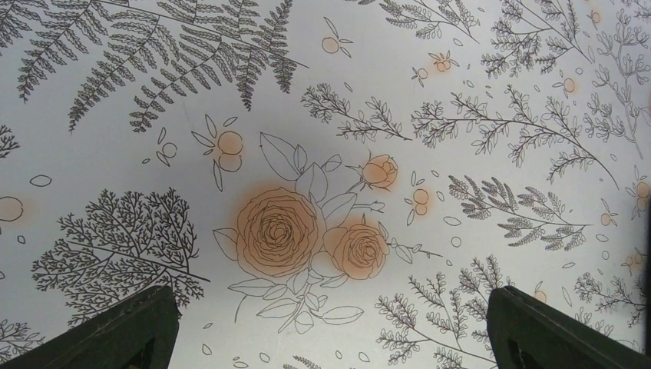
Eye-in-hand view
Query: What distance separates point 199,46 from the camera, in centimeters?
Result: Roughly 14.1 centimeters.
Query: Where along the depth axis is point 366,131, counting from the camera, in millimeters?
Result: Maybe 163 millimeters.
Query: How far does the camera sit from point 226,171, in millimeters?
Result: About 142 millimeters.
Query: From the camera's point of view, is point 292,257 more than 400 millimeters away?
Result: Nope.
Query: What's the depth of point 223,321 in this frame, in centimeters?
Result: About 13.9 centimeters.
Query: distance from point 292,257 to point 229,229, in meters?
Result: My estimate is 0.030 meters.
